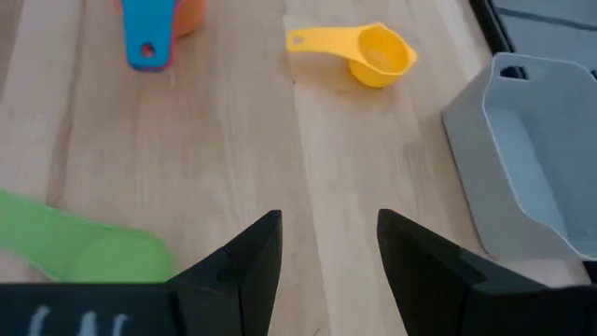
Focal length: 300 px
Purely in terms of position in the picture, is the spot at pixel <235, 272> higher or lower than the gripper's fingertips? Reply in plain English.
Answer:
In the picture, the spot at pixel <235, 272> appears lower than the gripper's fingertips.
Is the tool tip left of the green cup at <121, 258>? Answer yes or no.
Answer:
No
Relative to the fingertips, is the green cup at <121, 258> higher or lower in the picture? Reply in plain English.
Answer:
The green cup at <121, 258> is lower in the picture.
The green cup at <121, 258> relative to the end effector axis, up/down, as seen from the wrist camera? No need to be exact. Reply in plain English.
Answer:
Moving 6 cm down aligns it.
